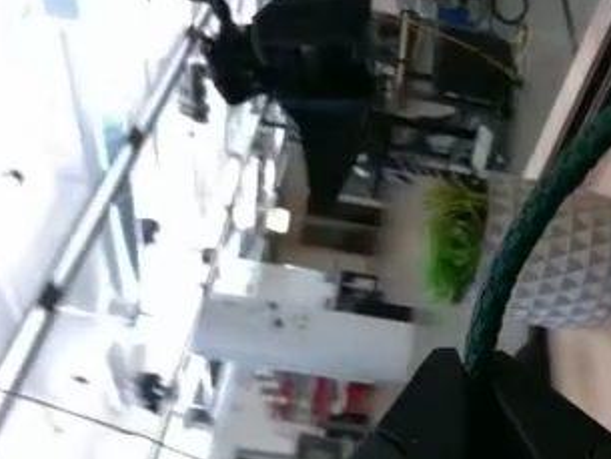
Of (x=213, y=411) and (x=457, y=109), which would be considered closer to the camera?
(x=457, y=109)

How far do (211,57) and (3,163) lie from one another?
4137 mm

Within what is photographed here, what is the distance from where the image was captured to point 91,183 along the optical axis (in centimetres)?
489.8

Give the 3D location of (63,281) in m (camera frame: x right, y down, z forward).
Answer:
(-1.237, 0.278, 3.603)

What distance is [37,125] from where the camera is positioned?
14.726ft

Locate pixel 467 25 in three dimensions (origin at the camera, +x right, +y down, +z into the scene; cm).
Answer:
(127.7, -160.1, 502.4)

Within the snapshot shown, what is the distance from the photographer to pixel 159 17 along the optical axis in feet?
16.627

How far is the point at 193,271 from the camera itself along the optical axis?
544.4 cm

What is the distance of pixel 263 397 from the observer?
561.5 cm

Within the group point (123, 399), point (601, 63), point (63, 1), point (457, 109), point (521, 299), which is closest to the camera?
point (521, 299)

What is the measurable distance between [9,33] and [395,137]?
240.9 cm

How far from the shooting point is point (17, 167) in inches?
170.53

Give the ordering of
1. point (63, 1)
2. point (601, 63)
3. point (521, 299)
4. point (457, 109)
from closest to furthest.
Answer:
point (521, 299)
point (601, 63)
point (63, 1)
point (457, 109)

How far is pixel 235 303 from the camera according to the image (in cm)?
563.8

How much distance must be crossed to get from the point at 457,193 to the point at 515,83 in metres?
4.161

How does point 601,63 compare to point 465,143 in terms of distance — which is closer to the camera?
point 601,63

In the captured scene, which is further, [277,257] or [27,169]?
[277,257]

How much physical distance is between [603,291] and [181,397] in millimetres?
5290

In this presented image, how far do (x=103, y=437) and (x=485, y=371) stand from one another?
5566mm

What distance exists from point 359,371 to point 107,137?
2.793m

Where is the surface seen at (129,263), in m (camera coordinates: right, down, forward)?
(-1.321, 0.270, 5.248)

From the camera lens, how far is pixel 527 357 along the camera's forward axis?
0.658 meters

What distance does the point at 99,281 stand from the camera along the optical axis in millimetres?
5083
